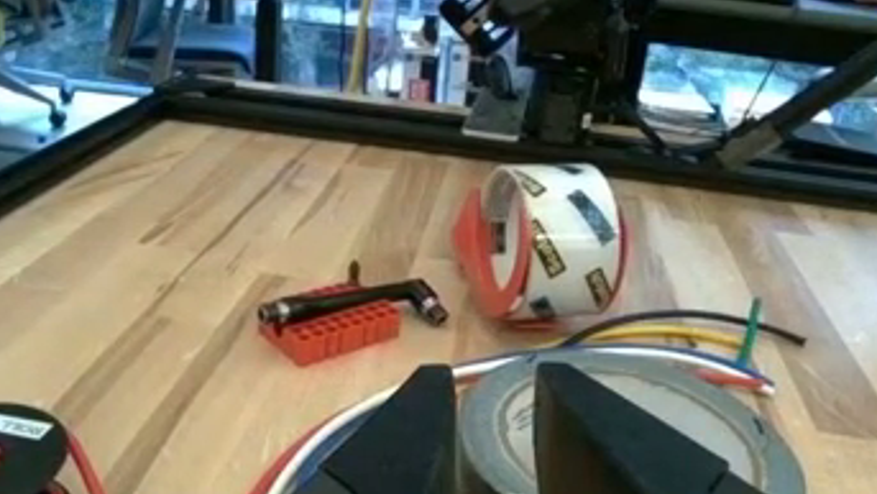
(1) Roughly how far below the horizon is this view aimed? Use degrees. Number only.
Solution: 25
